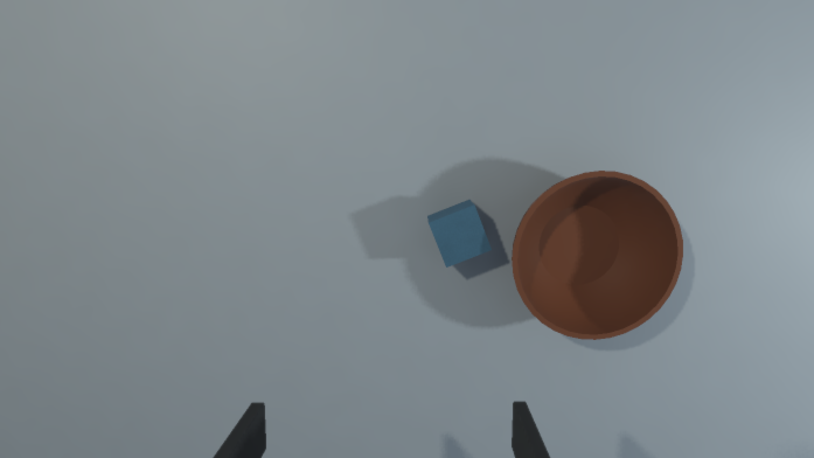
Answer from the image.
The horizontal offset in the image from the tool tip to the bowl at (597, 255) is 118 mm right.
The horizontal offset in the image from the tool tip to the cube is 32 mm right.
The horizontal offset in the image from the tool tip to the spot at (576, 184) is 97 mm right.
The horizontal offset in the image from the tool tip to the spot at (30, 319) is 225 mm left.
In this camera frame, the fingers aim at the cube once they move up.
